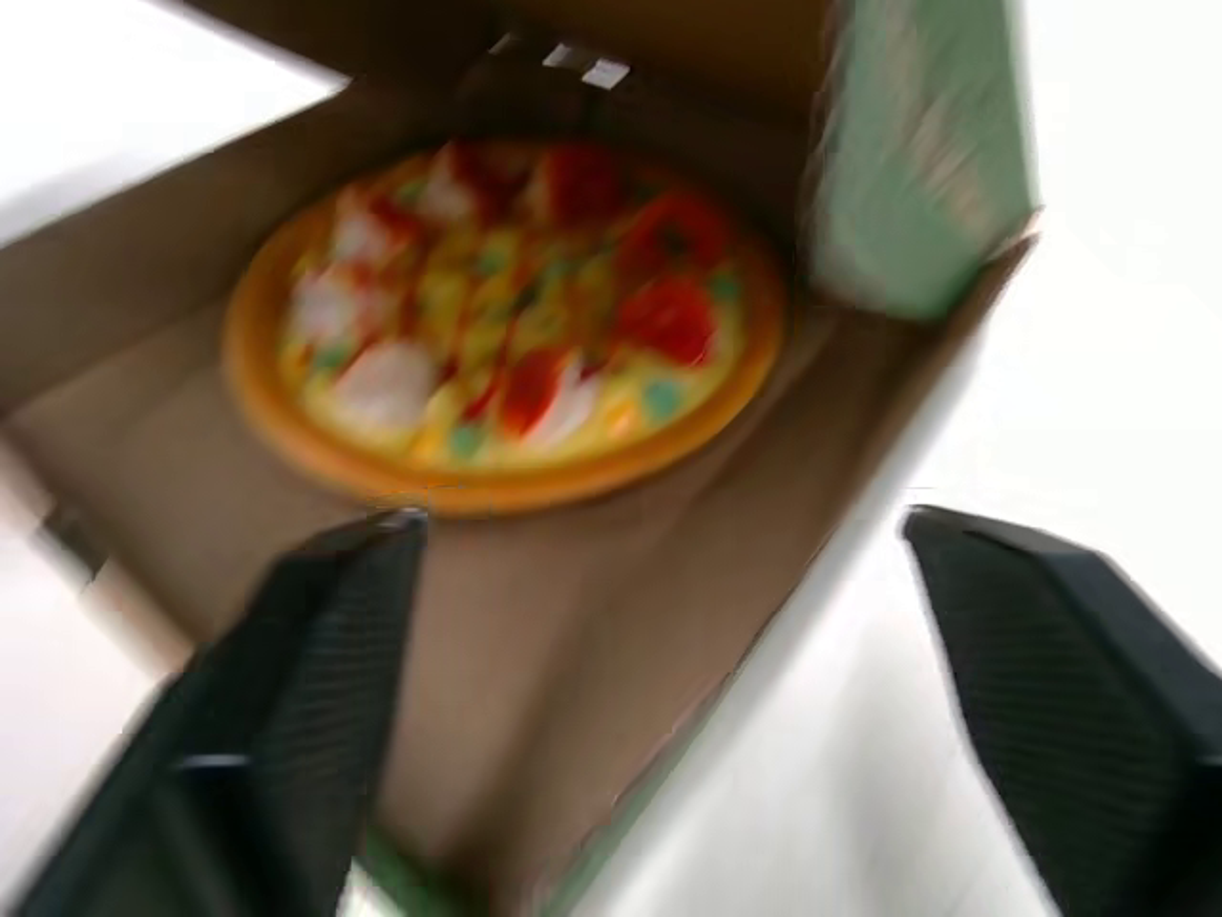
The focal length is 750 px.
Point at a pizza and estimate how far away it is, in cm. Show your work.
Position in the image: (501, 316)
Edge pixels: (224, 328), (787, 328)
Size in the image = 787 − 224 = 563 px
True size ≈ 16.8 cm
Depth = focal length × true size ÷ size in the image = 750 × 16.8 ÷ 563 = 22.4 cm
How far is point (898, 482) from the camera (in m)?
0.19
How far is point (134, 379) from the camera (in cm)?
22.9
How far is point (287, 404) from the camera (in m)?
0.21
